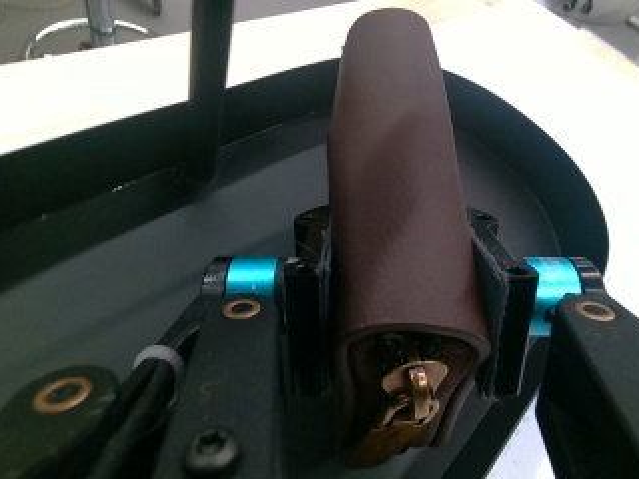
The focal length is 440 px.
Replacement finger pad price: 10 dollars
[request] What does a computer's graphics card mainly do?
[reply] A graphics card mainly produces the images that are shown on the screen.
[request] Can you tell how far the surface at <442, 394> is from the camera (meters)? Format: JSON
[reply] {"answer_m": 0.085}
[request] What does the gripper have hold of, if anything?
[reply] It is holding a dark brown, leather-like case with a metal fitting inside its open end.
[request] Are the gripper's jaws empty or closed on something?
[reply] Closed on something
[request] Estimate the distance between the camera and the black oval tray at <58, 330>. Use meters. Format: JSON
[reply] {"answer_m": 0.135}
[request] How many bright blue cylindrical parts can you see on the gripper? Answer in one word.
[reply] Two
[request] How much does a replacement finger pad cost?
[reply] A replacement finger pad costs 10 dollars.
